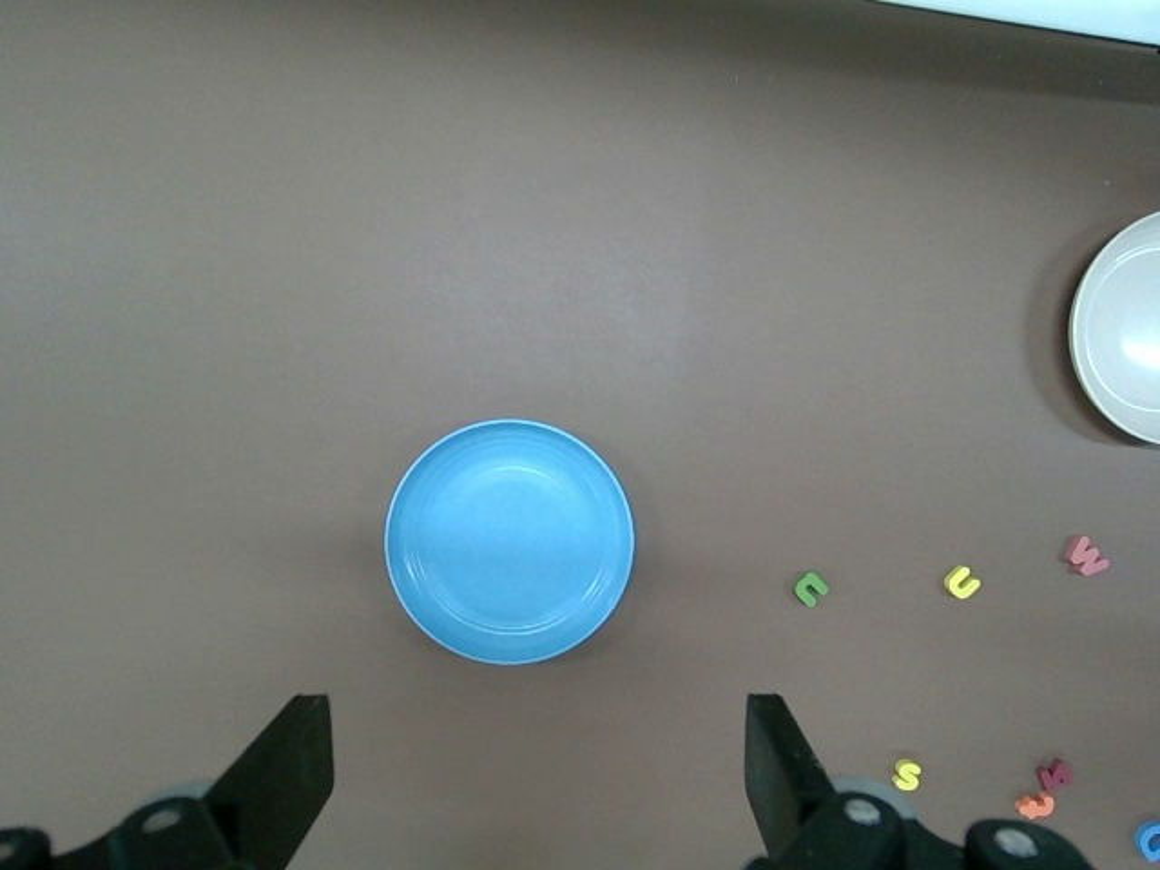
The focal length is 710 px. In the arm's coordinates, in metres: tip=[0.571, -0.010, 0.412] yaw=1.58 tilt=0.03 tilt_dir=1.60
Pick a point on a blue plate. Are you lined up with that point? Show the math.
Blue plate: at (510, 541)
Where the gripper would land: (556, 475)
Error right in the image: about -0.039 m
Error up in the image: about -0.053 m
Image right, in the arm's axes = (cos(yaw), sin(yaw)) = (cos(1.58), sin(1.58)) = (-0.009, 1.000)
Image up, in the arm's axes = (-sin(yaw), cos(yaw)) = (-1.000, -0.009)
Move = error right * image right + error up * image up = -0.039 * (-0.009, 1.000) + (-0.053) * (-1.000, -0.009) = (0.053, -0.039) m
New position = tip + move = (0.571, -0.010) + (0.053, -0.039) = (0.624, -0.049) m
Length of the move = sqrt(0.053^2 + (-0.039)^2) = 0.066 m
Lined up (within 0.02 m)? 0.066 >= 0.02, so no
